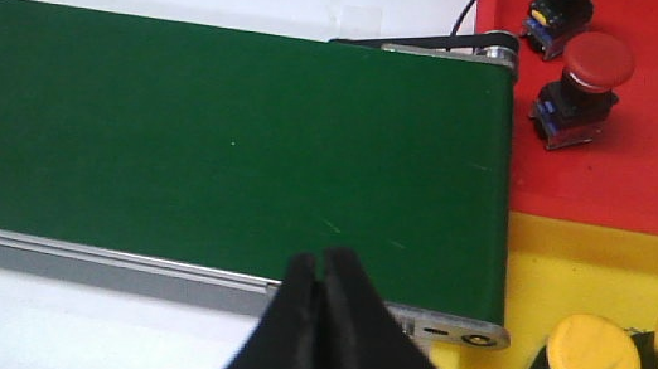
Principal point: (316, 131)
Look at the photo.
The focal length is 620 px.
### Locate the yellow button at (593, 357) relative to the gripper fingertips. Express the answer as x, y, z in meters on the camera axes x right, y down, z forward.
[0.114, 0.063, 0.148]

